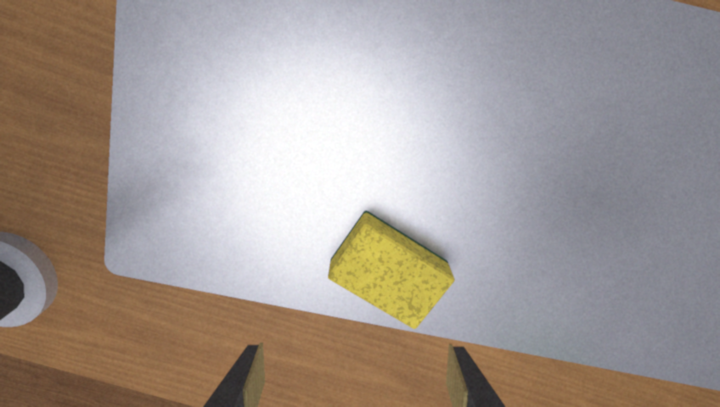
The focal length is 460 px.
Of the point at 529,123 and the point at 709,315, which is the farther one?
the point at 709,315

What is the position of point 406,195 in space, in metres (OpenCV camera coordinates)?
(0.041, -0.007, 0.411)

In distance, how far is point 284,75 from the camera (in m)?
0.38

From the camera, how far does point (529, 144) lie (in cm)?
39.6

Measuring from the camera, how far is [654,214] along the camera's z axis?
415 mm

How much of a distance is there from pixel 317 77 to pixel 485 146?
0.15 m

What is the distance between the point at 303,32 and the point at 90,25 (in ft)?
0.56

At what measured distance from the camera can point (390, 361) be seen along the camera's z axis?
0.47 m

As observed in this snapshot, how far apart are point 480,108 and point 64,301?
0.43 metres

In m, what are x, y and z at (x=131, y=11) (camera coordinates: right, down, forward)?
(-0.181, -0.152, 0.365)

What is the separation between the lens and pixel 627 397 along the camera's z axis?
477 mm

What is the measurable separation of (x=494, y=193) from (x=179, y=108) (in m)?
0.28

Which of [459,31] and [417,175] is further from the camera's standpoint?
[417,175]

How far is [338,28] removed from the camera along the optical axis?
0.37 metres

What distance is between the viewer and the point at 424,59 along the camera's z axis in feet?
1.23

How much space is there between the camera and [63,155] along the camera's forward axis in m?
0.40

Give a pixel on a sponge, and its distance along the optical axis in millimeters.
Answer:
(390, 270), 393 millimeters

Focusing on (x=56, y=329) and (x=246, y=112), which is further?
(x=56, y=329)
